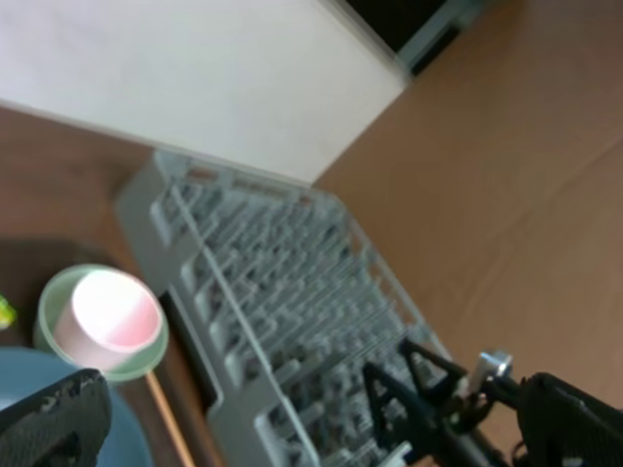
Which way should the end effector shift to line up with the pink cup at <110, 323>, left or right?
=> left
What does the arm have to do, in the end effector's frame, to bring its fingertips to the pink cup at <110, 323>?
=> 0.170 m to the left; 0.148 m down; 0.223 m forward
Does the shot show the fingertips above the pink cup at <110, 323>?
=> no
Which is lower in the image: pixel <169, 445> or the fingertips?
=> pixel <169, 445>
